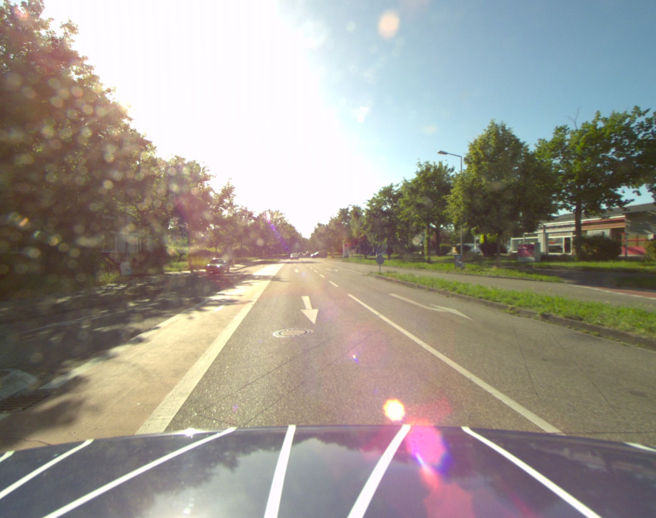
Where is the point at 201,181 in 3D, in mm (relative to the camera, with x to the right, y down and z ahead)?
(-13973, -8455, 35338)

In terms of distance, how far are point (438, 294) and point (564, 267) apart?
1735 cm

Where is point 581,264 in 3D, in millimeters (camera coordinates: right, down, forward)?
(17091, 416, 25248)

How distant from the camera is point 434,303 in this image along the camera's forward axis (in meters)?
11.0

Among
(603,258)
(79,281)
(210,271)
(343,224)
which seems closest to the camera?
(79,281)

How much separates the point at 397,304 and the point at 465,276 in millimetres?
13850

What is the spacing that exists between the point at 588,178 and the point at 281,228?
49956 millimetres

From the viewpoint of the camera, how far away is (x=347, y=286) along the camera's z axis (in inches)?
648

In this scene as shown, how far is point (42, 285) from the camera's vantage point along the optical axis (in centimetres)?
1393

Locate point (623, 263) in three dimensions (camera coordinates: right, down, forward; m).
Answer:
(18.80, 0.31, 24.11)

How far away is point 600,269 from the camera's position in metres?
22.8

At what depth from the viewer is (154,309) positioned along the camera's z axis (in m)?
10.8

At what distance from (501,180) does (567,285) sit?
7.80 meters

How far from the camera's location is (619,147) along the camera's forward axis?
23.7 metres

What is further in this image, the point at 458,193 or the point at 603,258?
the point at 603,258

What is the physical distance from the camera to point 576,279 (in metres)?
19.7

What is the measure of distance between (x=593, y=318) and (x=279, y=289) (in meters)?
11.4

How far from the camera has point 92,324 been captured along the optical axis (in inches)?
338

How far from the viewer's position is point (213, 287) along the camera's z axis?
18403 millimetres

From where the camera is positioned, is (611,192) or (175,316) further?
(611,192)

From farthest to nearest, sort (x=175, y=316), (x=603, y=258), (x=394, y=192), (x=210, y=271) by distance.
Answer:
(x=394, y=192)
(x=210, y=271)
(x=603, y=258)
(x=175, y=316)

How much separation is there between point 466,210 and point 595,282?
732 cm

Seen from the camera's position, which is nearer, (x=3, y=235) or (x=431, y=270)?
(x=3, y=235)
